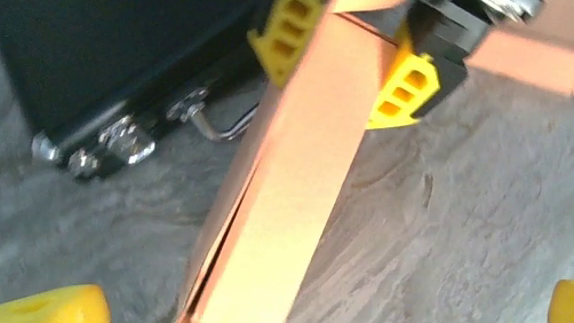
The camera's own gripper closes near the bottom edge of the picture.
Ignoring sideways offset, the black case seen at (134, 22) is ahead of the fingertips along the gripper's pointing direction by 268 millimetres.
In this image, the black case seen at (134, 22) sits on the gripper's left.
